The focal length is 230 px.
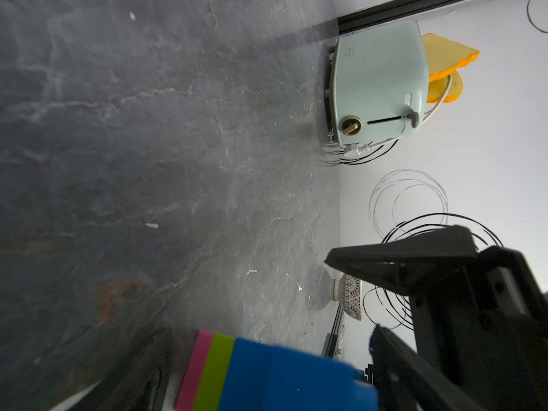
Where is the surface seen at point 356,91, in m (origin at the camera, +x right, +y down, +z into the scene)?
(0.143, -0.185, 0.406)

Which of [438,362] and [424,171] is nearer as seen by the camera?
[438,362]

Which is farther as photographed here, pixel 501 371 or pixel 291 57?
pixel 291 57

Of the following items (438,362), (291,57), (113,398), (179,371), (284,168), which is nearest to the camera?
(113,398)

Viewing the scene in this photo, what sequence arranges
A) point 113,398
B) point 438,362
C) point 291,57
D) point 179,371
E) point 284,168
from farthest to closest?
point 291,57 > point 284,168 > point 438,362 > point 179,371 > point 113,398

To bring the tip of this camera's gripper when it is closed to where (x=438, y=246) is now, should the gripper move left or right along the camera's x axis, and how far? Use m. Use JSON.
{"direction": "right", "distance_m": 0.094}

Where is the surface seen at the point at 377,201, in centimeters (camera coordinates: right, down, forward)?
(30.0, -0.9, 67.0)

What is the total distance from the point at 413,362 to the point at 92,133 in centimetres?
12.0

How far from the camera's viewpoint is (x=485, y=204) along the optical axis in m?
0.578

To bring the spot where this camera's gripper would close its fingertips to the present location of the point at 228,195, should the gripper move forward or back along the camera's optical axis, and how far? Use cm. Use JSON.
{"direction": "forward", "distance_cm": 4.5}

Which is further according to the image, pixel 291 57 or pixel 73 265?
pixel 291 57

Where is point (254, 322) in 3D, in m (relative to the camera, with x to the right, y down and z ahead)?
(-0.015, 0.082, 0.171)

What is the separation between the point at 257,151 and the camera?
17.6 centimetres

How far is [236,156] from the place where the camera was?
0.149 metres

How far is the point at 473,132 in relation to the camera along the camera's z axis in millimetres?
574

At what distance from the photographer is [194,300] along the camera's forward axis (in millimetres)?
112

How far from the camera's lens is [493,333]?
11.4 centimetres

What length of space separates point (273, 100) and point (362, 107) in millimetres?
267

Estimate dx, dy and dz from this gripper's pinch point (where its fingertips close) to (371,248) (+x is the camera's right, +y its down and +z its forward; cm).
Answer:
(6.0, -2.7, 4.5)

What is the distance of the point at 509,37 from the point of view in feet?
1.763

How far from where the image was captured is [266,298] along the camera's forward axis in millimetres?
190

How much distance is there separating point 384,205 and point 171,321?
673 mm

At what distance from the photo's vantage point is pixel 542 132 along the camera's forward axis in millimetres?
526

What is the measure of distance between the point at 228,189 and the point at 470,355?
159mm

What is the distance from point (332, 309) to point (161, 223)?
0.516 meters

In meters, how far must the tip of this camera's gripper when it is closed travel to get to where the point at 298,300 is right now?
0.194

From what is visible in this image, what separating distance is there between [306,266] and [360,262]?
0.165m
